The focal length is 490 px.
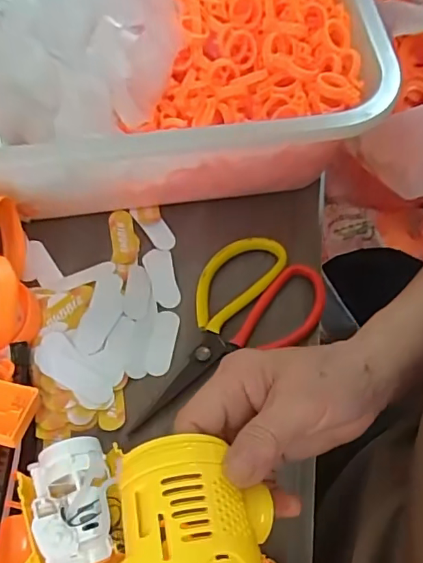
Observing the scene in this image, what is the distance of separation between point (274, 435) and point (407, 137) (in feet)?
1.513

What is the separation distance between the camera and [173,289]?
0.375 meters

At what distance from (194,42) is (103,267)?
179mm

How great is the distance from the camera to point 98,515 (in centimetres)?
24.7

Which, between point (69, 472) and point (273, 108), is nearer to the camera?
point (69, 472)

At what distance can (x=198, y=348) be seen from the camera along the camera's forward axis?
33.8 centimetres

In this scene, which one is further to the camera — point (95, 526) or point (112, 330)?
point (112, 330)

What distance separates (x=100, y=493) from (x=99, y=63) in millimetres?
294

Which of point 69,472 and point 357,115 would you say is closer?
point 69,472

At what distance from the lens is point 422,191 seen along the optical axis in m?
0.607

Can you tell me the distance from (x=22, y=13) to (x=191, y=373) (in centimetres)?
26.4

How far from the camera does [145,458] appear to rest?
0.201m

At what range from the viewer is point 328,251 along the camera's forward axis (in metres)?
0.678

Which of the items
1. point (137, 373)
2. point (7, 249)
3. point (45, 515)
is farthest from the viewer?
point (7, 249)

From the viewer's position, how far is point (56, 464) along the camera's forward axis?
259 mm

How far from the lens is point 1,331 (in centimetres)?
31.7

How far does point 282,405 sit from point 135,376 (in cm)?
14.6

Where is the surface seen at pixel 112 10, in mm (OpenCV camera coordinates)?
(-68, -181, 415)

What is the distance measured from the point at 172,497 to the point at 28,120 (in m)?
0.302

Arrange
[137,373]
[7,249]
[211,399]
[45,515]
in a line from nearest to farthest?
[211,399] < [45,515] < [137,373] < [7,249]

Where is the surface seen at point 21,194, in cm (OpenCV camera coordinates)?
(-13.0, -5.1, 37.3)

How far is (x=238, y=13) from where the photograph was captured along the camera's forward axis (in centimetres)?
41.8

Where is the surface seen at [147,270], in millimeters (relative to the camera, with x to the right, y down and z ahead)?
(-47, 1, 387)
